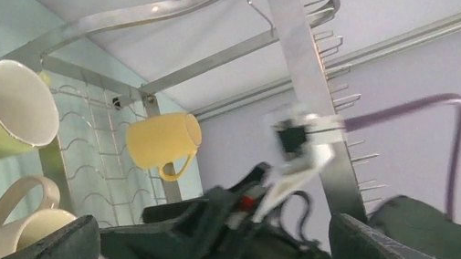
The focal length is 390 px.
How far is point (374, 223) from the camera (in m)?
0.197
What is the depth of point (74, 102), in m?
0.564
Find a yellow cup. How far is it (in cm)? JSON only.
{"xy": [163, 137], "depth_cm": 61.7}
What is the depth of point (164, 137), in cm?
61.7
